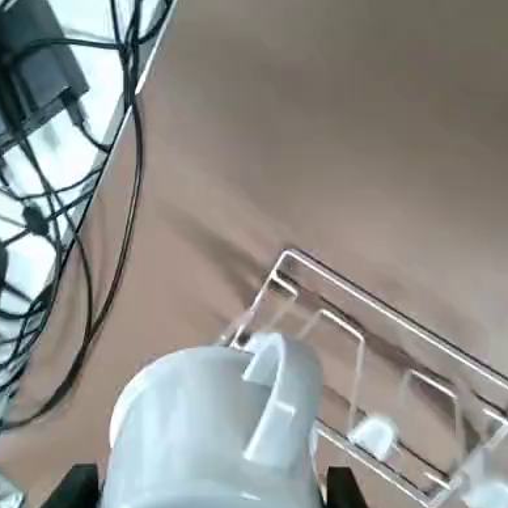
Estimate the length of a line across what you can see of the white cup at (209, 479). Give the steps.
Physical size ≈ 5.6 cm
Edge pixels: (106, 479), (316, 479)
Apparent size = 316 − 106 = 210 px
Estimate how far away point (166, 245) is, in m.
0.477
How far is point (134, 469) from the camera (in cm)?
13.2
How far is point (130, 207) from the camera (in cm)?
47.7
